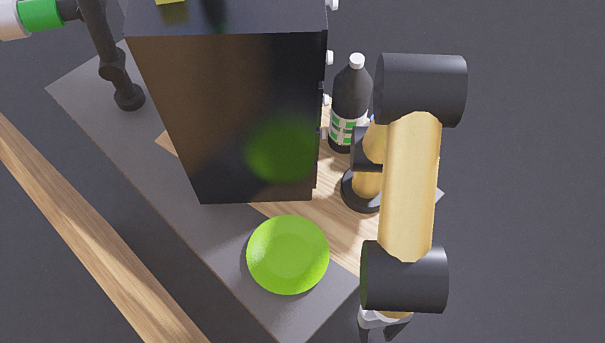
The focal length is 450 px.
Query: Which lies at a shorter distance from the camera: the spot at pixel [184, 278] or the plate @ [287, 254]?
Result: plate @ [287, 254]
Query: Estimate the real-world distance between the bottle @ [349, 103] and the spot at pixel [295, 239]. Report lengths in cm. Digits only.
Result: 34.1
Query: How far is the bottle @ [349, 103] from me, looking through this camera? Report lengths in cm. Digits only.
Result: 99.6
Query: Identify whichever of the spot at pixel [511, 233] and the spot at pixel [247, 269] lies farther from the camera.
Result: spot at pixel [511, 233]
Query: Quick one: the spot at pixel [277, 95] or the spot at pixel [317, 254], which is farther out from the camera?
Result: spot at pixel [317, 254]
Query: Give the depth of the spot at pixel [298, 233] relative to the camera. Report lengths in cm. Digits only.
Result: 107.2
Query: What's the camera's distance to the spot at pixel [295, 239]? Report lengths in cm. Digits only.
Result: 106.6
